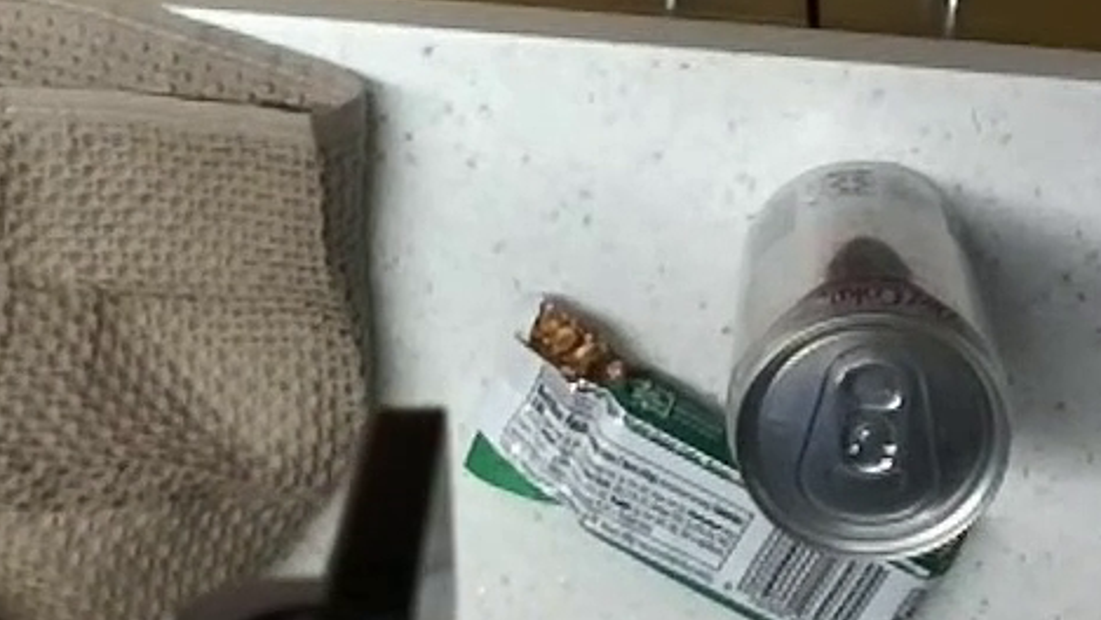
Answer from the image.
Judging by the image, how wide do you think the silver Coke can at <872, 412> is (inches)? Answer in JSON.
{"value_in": 2.1}
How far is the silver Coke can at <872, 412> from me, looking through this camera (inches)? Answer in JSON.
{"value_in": 13.5}
